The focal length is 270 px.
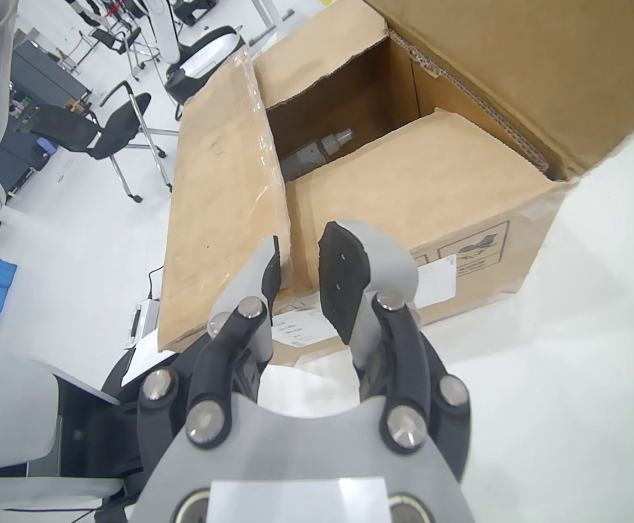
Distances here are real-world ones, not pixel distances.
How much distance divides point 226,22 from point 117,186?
217.2cm

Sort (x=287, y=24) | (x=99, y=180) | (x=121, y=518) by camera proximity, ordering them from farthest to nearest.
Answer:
(x=99, y=180) → (x=287, y=24) → (x=121, y=518)

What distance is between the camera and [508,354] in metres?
0.216

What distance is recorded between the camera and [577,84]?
101 mm

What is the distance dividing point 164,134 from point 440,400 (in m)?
2.229

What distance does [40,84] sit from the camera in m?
3.350

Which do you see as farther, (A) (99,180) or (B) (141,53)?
(B) (141,53)

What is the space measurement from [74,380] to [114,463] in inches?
9.87

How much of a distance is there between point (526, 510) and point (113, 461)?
85.5 cm

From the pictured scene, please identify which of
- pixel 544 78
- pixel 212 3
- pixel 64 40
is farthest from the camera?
pixel 64 40

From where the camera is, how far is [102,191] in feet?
7.621

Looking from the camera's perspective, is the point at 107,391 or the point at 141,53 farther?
the point at 141,53

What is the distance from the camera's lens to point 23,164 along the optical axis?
133.01 inches

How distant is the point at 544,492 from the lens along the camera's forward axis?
0.584 ft

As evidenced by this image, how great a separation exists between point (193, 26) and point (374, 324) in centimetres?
451.4

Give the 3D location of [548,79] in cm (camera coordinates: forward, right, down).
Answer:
(11.0, 10.8, -8.4)

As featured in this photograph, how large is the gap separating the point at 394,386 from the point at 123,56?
522.0 cm

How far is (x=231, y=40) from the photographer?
1706mm

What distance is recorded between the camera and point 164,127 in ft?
7.370

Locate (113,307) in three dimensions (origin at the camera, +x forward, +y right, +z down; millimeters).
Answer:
(1564, -1238, 285)

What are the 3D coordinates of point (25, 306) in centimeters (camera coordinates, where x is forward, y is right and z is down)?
(218.7, -260.8, 41.2)

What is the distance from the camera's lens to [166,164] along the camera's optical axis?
197.5cm

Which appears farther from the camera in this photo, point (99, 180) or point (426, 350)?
point (99, 180)
